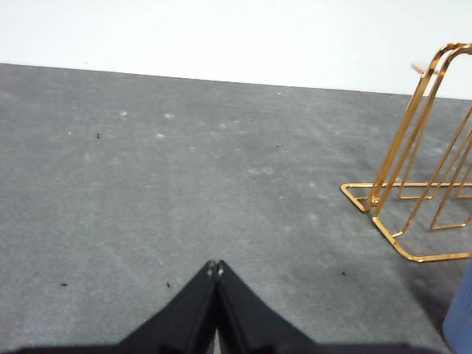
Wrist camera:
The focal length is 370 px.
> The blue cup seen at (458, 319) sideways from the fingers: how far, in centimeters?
right: 16.6
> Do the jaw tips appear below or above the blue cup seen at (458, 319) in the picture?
above
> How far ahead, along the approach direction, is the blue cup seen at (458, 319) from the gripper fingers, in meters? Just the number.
0.096
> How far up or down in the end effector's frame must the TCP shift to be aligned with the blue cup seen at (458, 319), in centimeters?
down: 9.7
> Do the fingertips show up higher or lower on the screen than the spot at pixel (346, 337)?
higher
